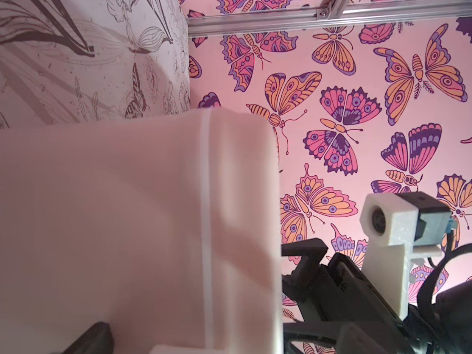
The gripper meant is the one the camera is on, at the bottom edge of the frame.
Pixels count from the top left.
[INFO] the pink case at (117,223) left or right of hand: left
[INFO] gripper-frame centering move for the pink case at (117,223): 4.0 cm left, then 3.7 cm up
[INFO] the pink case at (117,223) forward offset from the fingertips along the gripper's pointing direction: 1.6 cm
